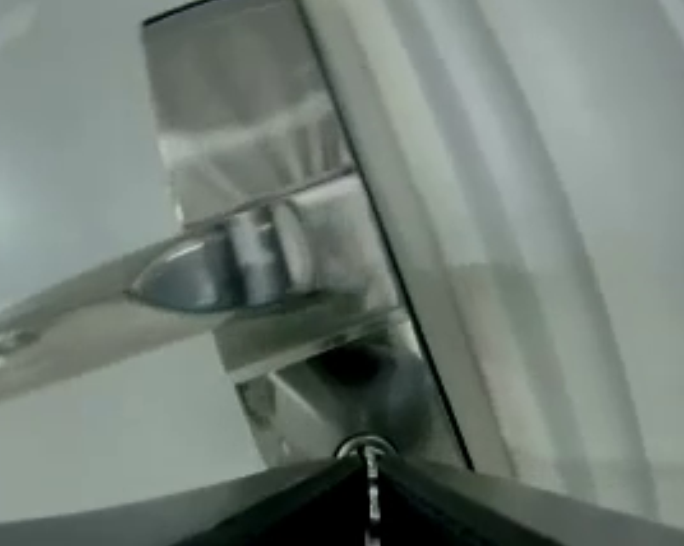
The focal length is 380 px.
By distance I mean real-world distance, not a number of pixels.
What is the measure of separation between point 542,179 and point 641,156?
35 millimetres

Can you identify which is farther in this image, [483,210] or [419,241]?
[419,241]

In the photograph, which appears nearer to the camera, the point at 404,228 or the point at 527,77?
the point at 527,77

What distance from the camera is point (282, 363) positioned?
0.124m

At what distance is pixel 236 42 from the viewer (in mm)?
138

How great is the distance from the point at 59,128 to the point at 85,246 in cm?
5.6

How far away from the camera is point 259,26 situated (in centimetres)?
13.8

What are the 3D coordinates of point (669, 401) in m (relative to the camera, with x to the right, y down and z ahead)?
(0.103, 0.042, 0.095)

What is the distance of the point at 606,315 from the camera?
10.0cm

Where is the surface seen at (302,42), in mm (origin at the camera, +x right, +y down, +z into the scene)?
(-16, -90, 137)

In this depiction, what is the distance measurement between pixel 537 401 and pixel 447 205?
67 mm

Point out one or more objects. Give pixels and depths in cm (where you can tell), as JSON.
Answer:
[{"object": "silver lock plate", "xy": [238, 108], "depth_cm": 13.7}, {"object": "keyhole", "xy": [358, 457]}, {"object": "lever handle", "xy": [72, 309], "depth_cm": 6.8}]

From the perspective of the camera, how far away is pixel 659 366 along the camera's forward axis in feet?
0.315

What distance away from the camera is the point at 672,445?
3.72 inches

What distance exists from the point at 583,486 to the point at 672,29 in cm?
15.8

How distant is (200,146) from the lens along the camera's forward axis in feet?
0.450

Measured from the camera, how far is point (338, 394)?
124 millimetres
